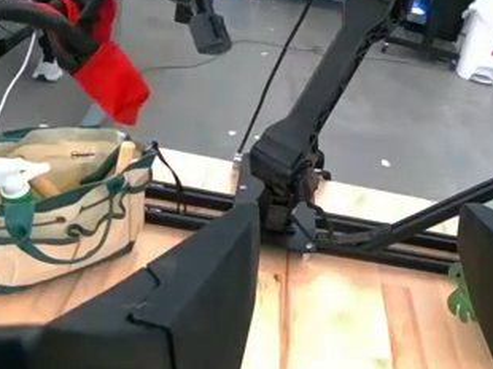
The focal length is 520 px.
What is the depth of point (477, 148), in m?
3.116
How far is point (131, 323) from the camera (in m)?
0.060
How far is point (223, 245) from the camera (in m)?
0.084
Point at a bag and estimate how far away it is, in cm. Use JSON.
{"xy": [34, 240], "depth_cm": 52.8}
